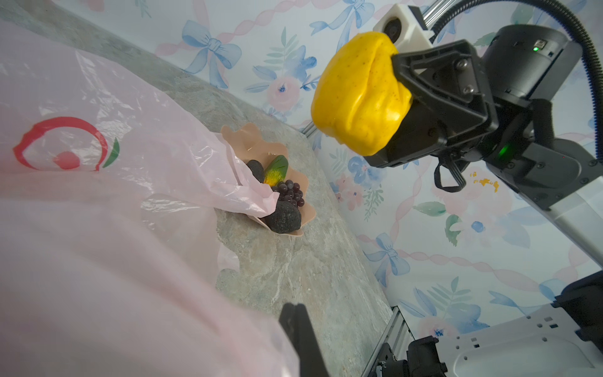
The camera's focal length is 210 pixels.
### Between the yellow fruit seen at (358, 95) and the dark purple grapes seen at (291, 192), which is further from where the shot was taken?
I'd go with the dark purple grapes.

